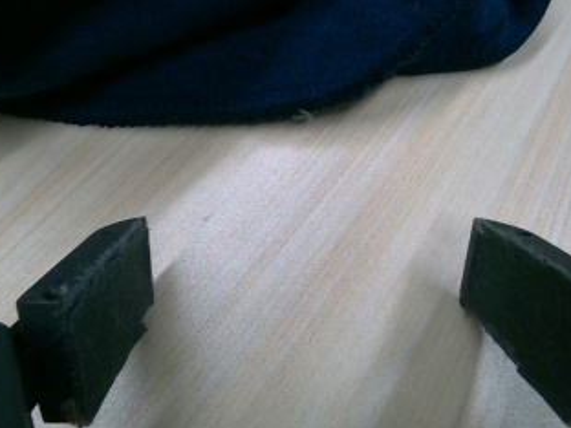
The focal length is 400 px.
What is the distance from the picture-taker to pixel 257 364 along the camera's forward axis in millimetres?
94

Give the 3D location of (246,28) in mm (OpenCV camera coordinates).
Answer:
(-13, -62, 131)

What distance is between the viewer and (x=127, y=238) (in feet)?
0.25

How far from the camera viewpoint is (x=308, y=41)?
131 mm

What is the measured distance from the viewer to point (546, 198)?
119 millimetres

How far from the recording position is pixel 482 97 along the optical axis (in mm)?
138

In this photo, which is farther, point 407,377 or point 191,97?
point 191,97

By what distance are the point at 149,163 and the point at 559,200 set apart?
123mm

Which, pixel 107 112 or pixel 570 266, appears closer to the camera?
pixel 570 266

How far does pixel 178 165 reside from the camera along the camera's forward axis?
0.12m

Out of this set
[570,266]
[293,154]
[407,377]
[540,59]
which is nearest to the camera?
[570,266]

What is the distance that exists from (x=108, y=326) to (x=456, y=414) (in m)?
0.08

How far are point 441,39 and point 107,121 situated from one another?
0.11 m

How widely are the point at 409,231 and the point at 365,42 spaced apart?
0.06 m

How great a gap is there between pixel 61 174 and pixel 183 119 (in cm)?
4.1

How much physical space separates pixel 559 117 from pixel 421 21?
57mm

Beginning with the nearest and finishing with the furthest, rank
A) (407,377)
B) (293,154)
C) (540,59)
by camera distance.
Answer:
1. (407,377)
2. (293,154)
3. (540,59)

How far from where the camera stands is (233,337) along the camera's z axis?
3.79 inches

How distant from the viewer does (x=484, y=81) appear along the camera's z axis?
0.14 meters

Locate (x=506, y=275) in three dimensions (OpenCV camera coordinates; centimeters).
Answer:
(4.3, 1.2, 7.8)

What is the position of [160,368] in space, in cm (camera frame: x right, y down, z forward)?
(-3.0, 3.7, 9.2)

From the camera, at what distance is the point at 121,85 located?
0.413 feet

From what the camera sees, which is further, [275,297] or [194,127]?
[194,127]
